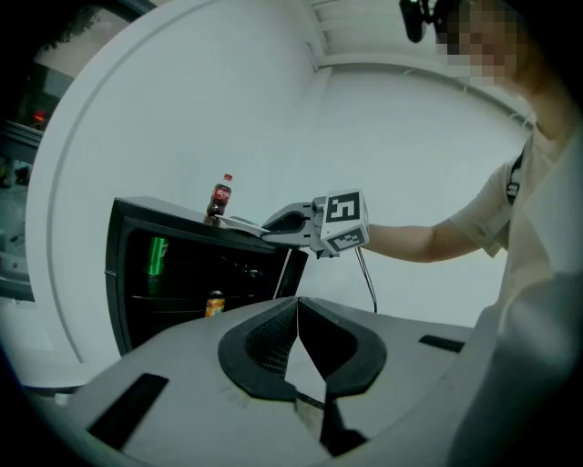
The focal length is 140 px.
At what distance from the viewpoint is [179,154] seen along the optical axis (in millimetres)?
397

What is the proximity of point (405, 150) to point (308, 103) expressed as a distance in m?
0.809

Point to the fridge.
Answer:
(137, 275)

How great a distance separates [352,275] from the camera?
0.636m

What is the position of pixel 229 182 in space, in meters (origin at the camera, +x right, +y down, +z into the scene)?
(-0.235, -0.171, 0.455)

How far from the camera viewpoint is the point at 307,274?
2.336ft

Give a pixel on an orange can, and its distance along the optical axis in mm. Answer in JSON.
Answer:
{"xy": [215, 303], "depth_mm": 406}

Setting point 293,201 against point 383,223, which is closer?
point 383,223

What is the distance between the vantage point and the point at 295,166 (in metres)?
0.842

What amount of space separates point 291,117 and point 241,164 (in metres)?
0.577

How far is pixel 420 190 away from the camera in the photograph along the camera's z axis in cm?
57.3

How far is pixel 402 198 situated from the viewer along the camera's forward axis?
1.989ft

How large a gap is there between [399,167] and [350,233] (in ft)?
2.499

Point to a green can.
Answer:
(158, 255)

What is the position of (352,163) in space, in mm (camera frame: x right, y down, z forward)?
(337, -387, 721)

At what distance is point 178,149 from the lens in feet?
1.270

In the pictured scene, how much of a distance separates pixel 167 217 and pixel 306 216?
236mm

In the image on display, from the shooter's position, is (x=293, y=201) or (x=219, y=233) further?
(x=293, y=201)

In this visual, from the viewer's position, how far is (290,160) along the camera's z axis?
861 mm

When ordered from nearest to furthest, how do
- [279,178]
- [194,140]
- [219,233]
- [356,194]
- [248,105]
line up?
[356,194], [219,233], [194,140], [248,105], [279,178]

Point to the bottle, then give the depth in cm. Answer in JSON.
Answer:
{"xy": [219, 196], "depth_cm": 42.5}
